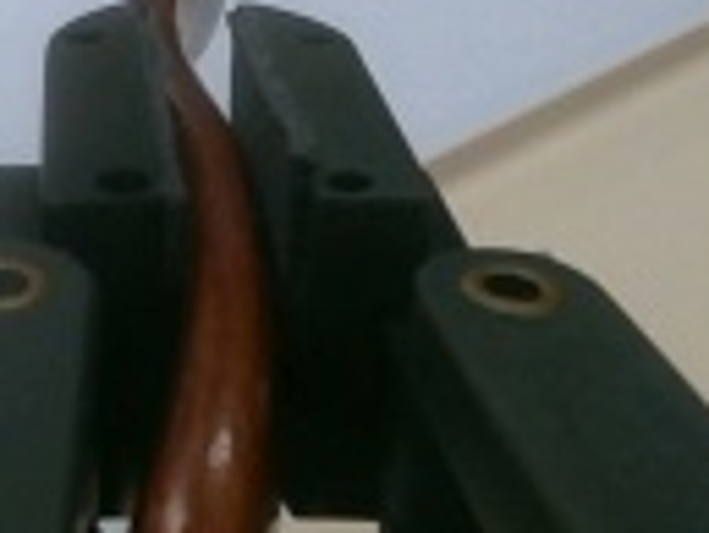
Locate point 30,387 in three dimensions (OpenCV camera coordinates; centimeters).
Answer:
(-1.8, 0.7, 6.7)

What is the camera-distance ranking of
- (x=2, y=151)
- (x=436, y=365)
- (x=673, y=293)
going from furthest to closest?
(x=2, y=151) → (x=673, y=293) → (x=436, y=365)

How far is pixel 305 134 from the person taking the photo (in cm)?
9.2

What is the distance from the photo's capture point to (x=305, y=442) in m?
0.090

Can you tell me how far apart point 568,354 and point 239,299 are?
0.024 meters

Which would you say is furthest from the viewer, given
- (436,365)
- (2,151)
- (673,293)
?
(2,151)

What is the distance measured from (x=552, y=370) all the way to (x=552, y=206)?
11.66 inches

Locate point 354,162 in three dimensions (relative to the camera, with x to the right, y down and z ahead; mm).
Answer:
(0, -8, 89)

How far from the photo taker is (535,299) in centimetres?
8.2

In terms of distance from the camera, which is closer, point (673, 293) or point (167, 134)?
point (167, 134)

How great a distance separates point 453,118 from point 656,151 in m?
0.061

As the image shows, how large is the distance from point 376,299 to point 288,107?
0.019m

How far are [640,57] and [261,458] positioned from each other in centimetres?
33.9

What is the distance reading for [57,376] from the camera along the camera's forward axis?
6.8 cm

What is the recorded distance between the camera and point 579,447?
68mm

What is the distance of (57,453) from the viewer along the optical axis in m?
0.062

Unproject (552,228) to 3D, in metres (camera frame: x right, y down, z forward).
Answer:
(0.054, -0.012, 0.360)

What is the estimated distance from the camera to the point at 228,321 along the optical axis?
0.283 ft

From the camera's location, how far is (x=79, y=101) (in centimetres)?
9.4

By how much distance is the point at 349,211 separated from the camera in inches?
3.35

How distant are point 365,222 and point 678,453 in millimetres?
27

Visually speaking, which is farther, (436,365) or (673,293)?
(673,293)
